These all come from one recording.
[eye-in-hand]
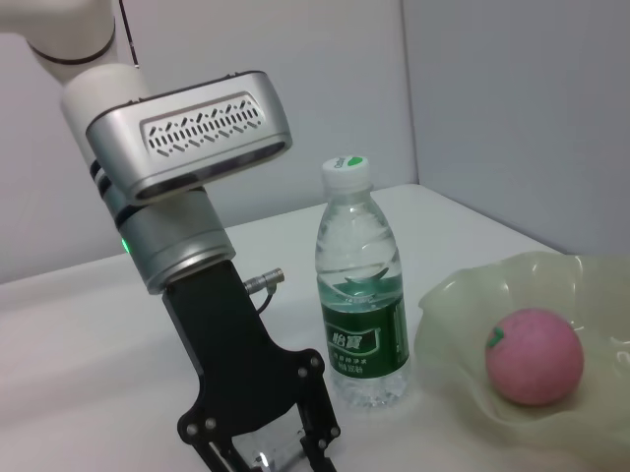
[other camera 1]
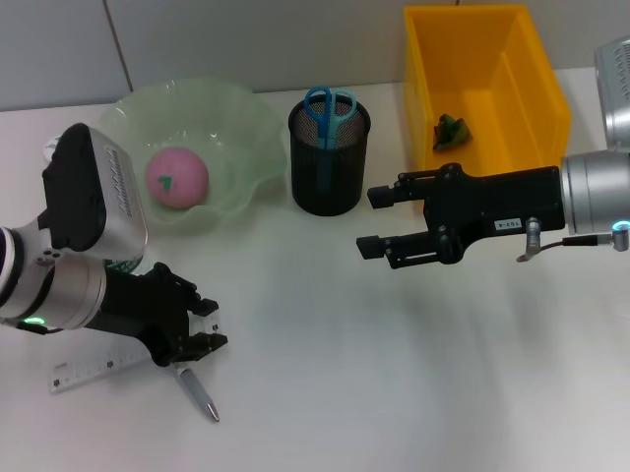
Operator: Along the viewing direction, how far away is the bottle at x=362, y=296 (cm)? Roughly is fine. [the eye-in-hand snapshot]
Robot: 39 cm
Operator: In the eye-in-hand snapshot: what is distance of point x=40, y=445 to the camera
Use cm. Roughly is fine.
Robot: 44 cm
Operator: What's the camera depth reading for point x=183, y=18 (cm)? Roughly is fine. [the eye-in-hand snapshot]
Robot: 75 cm
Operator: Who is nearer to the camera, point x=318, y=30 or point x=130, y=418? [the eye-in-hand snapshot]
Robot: Point x=130, y=418
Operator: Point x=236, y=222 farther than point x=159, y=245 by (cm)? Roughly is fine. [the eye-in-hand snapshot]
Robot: 55 cm
